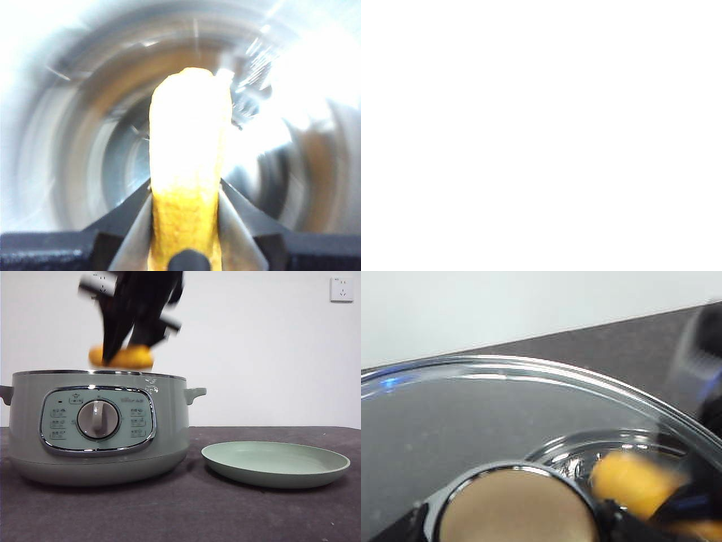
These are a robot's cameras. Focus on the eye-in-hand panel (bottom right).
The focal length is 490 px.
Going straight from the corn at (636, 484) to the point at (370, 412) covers 11.2 cm.
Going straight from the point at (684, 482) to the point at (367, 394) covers 13.5 cm.
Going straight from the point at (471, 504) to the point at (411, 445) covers 8.9 cm.
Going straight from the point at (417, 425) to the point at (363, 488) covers 3.2 cm.
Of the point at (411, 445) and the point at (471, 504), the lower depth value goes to the point at (471, 504).
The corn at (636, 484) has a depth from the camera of 20.3 cm.
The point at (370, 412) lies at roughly 19.2 cm from the camera.
